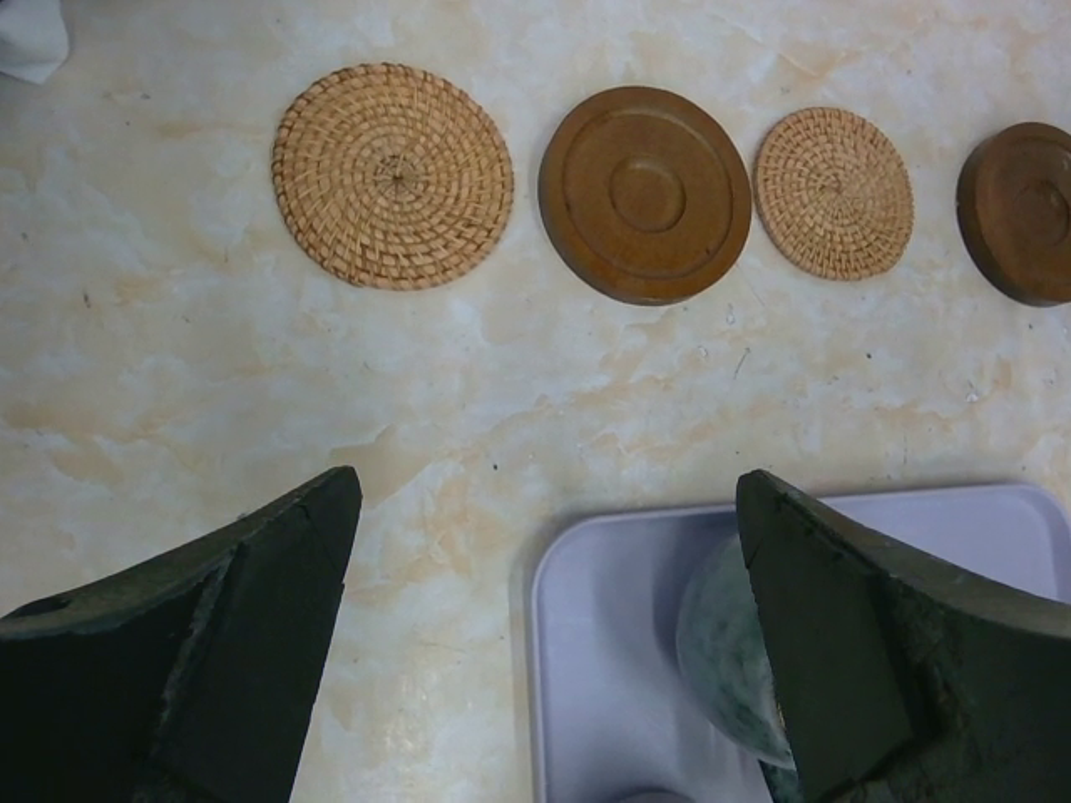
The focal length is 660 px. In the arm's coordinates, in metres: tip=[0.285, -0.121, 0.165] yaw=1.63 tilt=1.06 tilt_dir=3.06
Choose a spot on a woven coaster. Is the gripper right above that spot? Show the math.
Woven coaster: pixel (392, 174)
Going straight down, the gripper lands at: (472, 501)
Gap right in the image ~ -0.041 m
Gap up in the image ~ 0.145 m
Image right, in the arm's axes = (cos(yaw), sin(yaw)) = (cos(1.63), sin(1.63)) = (-0.059, 0.998)
Image up, in the arm's axes = (-sin(yaw), cos(yaw)) = (-0.998, -0.059)
Move = gap right * image right + gap up * image up = -0.041 * (-0.059, 0.998) + 0.145 * (-0.998, -0.059) = (-0.142, -0.049) m
Target = tip + move = (0.285, -0.121) + (-0.142, -0.049) = (0.143, -0.170) m
Distance to move = sqrt((-0.142)**2 + (-0.049)**2) = 0.150 m
Lined up (within 0.02 m)? 0.150 >= 0.02, so no
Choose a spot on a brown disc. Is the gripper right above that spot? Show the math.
Brown disc: pixel (645, 193)
Going straight down, the gripper lands at: (472, 501)
Gap right in the image ~ 0.081 m
Gap up in the image ~ 0.148 m
Image right, in the arm's axes = (cos(yaw), sin(yaw)) = (cos(1.63), sin(1.63)) = (-0.059, 0.998)
Image up, in the arm's axes = (-sin(yaw), cos(yaw)) = (-0.998, -0.059)
Move = gap right * image right + gap up * image up = 0.081 * (-0.059, 0.998) + 0.148 * (-0.998, -0.059) = (-0.152, 0.072) m
Target = tip + move = (0.285, -0.121) + (-0.152, 0.072) = (0.133, -0.049) m
Distance to move = sqrt((-0.152)**2 + 0.072**2) = 0.168 m
Lined up (within 0.02 m)? 0.168 >= 0.02, so no
